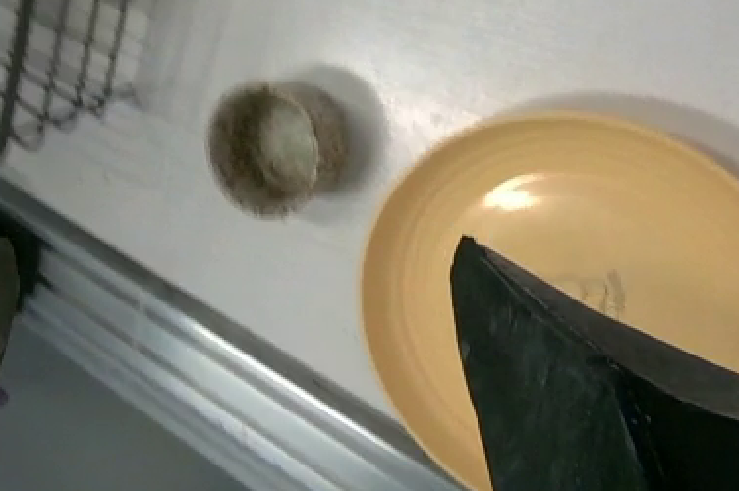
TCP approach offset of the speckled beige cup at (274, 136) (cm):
21.3
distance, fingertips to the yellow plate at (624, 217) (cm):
25.7
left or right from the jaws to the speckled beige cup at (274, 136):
right
